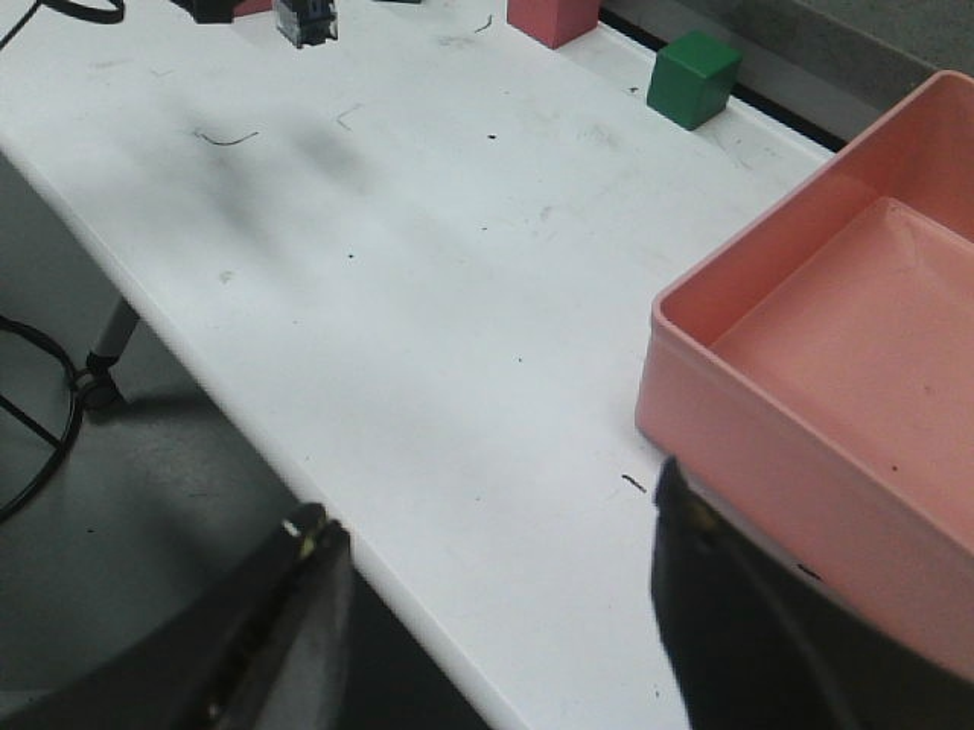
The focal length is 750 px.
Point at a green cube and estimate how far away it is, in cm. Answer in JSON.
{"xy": [694, 72], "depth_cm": 56.9}
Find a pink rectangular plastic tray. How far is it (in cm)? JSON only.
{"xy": [810, 373], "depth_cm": 45.9}
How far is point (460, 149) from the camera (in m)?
0.580
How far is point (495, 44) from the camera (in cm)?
66.7
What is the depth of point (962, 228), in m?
0.531
